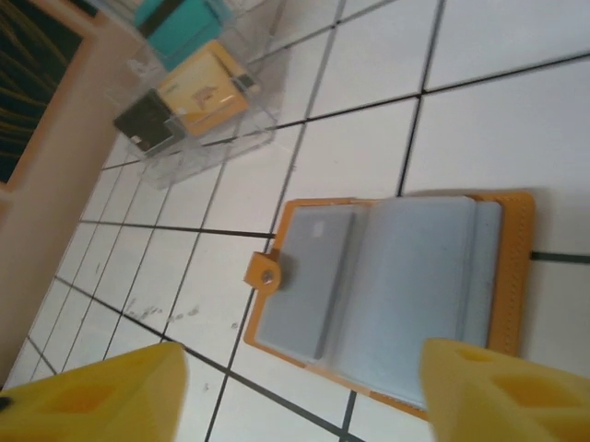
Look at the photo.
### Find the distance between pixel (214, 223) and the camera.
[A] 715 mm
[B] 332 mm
[B] 332 mm

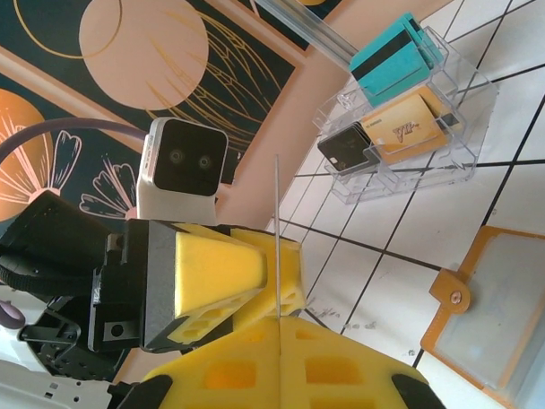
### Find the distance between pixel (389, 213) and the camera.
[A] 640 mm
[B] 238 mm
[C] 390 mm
[C] 390 mm

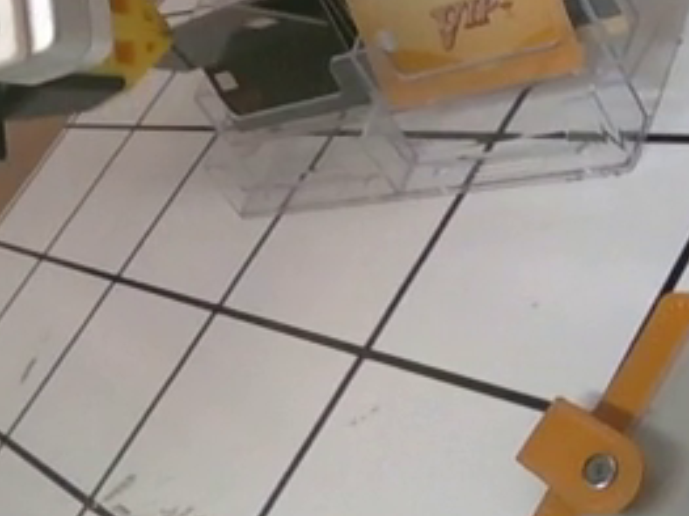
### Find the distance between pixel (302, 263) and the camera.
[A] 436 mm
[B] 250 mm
[A] 436 mm

